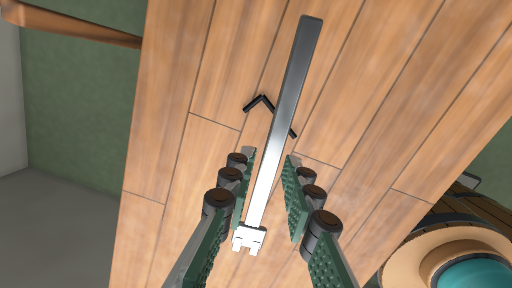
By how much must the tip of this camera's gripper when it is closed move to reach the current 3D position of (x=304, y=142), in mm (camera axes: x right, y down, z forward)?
(95, -26, 265)

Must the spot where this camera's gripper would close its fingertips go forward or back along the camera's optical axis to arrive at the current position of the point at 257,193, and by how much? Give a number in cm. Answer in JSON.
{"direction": "forward", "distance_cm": 2.4}

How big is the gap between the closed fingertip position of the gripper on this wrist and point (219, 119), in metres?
0.285

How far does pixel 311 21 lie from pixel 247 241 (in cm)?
19.3

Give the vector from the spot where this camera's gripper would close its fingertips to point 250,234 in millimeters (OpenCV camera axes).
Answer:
(-15, 66, 38)

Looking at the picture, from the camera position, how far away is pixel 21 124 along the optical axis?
129.3 centimetres

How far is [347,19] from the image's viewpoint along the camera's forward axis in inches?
13.05

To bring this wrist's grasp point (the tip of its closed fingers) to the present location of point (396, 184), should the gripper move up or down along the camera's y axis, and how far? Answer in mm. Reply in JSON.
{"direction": "down", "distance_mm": 69}

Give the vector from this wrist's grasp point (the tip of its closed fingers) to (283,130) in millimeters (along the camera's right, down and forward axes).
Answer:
(12, -33, 3)

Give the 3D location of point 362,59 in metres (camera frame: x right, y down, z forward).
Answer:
(0.196, -0.155, 0.351)

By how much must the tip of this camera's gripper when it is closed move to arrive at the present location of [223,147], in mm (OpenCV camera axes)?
(-83, -14, 282)

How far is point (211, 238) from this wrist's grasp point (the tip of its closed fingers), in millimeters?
84

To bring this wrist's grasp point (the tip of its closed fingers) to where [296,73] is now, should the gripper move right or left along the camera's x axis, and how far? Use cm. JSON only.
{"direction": "right", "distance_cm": 1.9}

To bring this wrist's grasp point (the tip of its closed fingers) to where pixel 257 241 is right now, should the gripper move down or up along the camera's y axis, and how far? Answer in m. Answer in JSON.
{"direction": "down", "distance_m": 0.074}

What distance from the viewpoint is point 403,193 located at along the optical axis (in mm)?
437

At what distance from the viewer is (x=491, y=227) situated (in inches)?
19.99

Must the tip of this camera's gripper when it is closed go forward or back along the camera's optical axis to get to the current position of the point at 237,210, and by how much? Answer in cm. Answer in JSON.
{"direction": "back", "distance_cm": 5.0}

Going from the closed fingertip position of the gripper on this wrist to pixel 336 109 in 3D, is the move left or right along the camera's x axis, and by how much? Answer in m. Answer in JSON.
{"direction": "right", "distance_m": 0.152}
